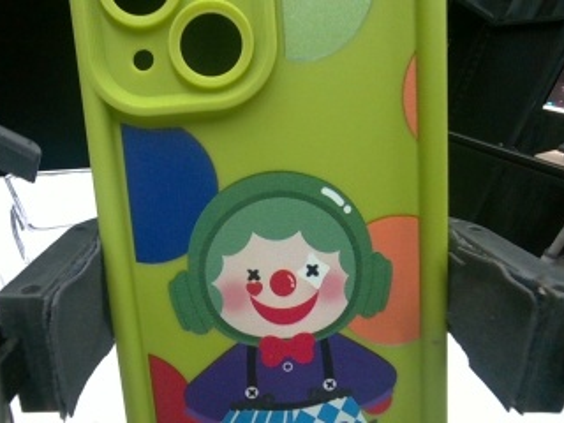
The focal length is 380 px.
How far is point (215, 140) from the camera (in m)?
0.076
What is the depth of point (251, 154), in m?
0.076
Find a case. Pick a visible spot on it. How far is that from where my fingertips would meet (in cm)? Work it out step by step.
Where the fingertips would meet: at (267, 233), depth ≈ 11.2 cm
Case: at (265, 101), depth ≈ 7.4 cm
Ahead = object depth − fingertip depth = 7.4 − 11.2 = -3.8 cm
Right of the fingertips ≈ -0.3 cm
Down from the fingertips ≈ -2.8 cm
Total distance = √(ahead² + right² + down²) = √((-3.8)² + (-0.3)² + (-2.8)²) = 4.7 cm
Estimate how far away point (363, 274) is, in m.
0.080
